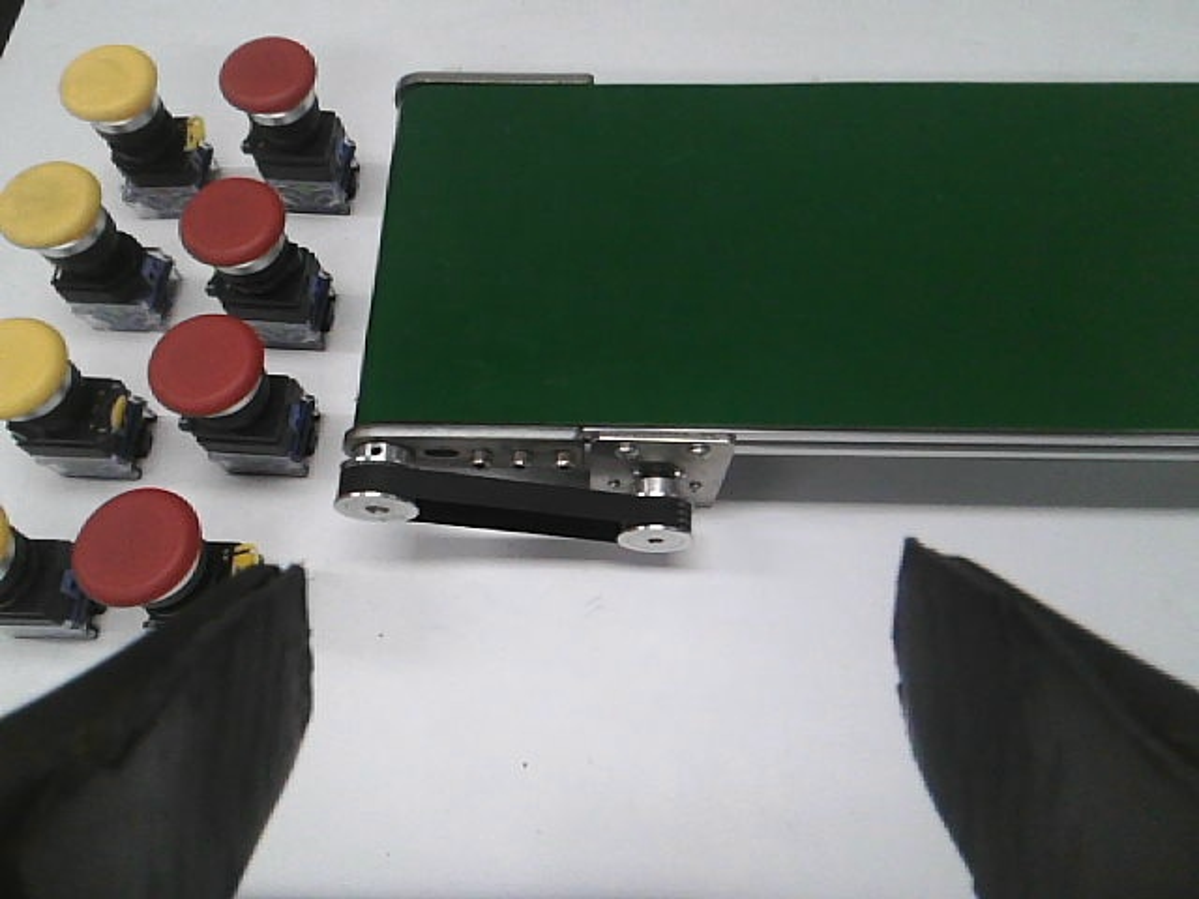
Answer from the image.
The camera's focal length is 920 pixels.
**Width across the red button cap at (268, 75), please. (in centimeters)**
3.7 cm or so.

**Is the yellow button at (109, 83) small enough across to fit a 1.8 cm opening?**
nope

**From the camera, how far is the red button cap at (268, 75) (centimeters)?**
It's about 36.5 cm away.

